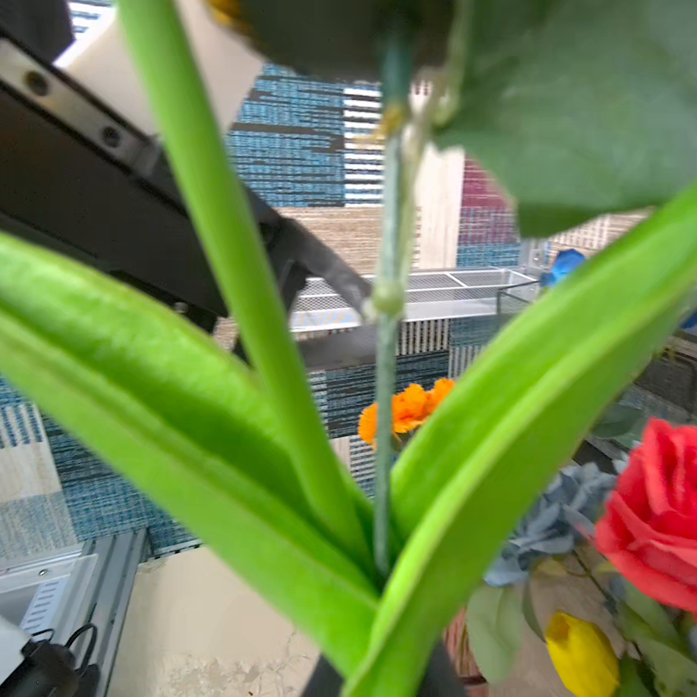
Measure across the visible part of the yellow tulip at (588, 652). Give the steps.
Actual size: about 3.3 cm
Endpoints: (556, 668), (609, 642)
Size in pixels = sqrt((609 - 556)^2 + (668 - 642)^2) = 59 px
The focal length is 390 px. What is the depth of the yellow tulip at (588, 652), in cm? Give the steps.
Distance = focal length * actual size / size in pixels = 390 * 3.3 / 59 = 21.8 cm
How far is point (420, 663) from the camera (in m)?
0.06
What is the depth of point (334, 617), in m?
0.06
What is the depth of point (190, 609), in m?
0.56
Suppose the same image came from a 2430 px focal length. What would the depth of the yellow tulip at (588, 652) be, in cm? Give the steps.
Distance = focal length * actual size / size in pixels = 2430 * 3.3 / 59 = 135.9 cm
